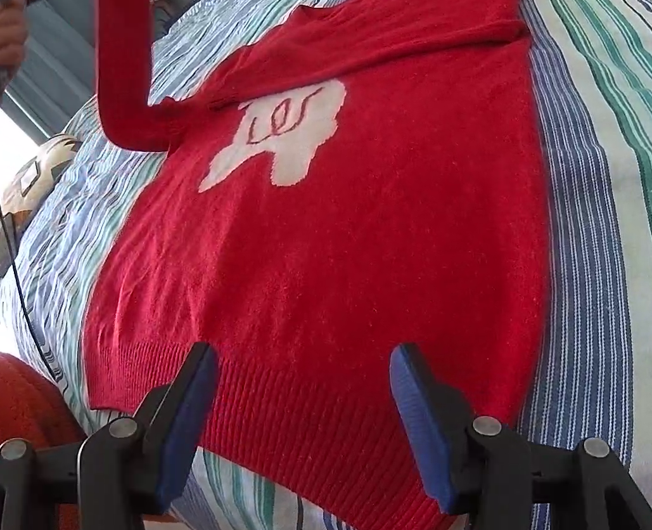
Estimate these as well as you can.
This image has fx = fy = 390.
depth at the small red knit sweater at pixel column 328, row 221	19.2 centimeters
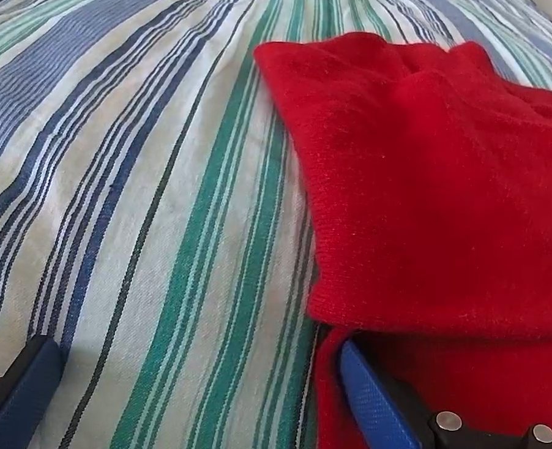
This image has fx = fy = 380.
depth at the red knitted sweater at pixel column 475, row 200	12.1 centimeters
